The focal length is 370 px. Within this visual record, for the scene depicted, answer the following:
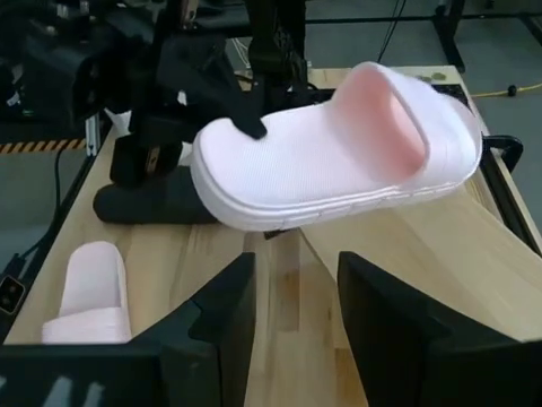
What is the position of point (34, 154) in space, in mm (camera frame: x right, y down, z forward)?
(-1315, -273, 2007)

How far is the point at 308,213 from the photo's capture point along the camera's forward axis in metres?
0.227

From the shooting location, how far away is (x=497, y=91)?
2.204 metres

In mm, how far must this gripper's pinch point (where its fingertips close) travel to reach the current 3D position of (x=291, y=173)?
131

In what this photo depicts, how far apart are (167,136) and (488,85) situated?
8.268 feet

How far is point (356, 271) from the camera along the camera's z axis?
8.9 centimetres

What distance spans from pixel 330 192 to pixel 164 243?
41.1 centimetres

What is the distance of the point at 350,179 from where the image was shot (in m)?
0.244

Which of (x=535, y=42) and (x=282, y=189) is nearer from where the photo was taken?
(x=282, y=189)

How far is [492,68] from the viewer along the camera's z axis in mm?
2351

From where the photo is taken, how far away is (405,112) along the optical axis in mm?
246

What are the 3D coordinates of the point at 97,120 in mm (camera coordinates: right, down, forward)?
(-349, -167, 730)

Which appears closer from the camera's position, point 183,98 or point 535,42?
point 183,98

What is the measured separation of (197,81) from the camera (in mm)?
232

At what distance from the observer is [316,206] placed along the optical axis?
0.228m

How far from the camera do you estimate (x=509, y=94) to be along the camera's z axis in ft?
7.107

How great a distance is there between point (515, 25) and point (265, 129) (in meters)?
3.286

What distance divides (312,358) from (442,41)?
109.53 inches

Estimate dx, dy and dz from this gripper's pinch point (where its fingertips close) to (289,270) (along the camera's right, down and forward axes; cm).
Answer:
(1.8, 8.0, 42.9)

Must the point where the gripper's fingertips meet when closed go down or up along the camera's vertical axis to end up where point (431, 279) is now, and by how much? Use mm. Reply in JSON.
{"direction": "down", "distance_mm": 56}

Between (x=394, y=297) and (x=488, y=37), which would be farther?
(x=488, y=37)

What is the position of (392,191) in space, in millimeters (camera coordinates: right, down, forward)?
(82, -8, 247)

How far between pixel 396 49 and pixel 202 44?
2.687 metres

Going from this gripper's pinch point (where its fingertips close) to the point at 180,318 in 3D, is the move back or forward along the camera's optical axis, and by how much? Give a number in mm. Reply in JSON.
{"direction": "back", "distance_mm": 44}

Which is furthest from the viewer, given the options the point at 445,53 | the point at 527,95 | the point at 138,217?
the point at 445,53

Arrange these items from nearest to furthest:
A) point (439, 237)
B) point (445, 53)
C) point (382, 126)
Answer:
point (382, 126)
point (439, 237)
point (445, 53)

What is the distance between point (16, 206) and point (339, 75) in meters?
1.700
